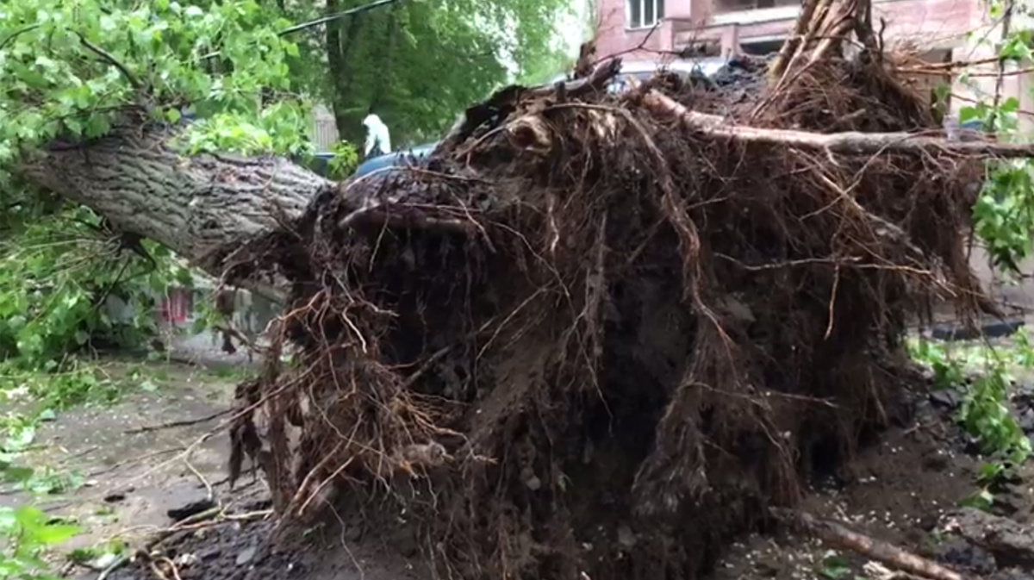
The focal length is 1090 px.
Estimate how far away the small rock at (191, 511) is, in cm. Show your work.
Opposite edges: (168, 517), (214, 500)
Physical size ≈ 18.1 cm
Size in the image = √((214 − 168)² + (517 − 500)²) = 49 px
Depth = focal length × physical size ÷ size in the image = 1090 × 18.1 ÷ 49 = 402.6 cm
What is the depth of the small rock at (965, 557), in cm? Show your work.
Opposite edges: (936, 545), (996, 568)
Physical size ≈ 21.1 cm
Size in the image = √((996 − 936)² + (568 − 545)²) = 64 px
Depth = focal length × physical size ÷ size in the image = 1090 × 21.1 ÷ 64 = 359.4 cm
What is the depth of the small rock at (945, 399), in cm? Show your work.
Opposite edges: (930, 392), (961, 401)
Physical size ≈ 13.9 cm
Size in the image = √((961 − 930)² + (401 − 392)²) = 32 px
Depth = focal length × physical size ÷ size in the image = 1090 × 13.9 ÷ 32 = 473.5 cm
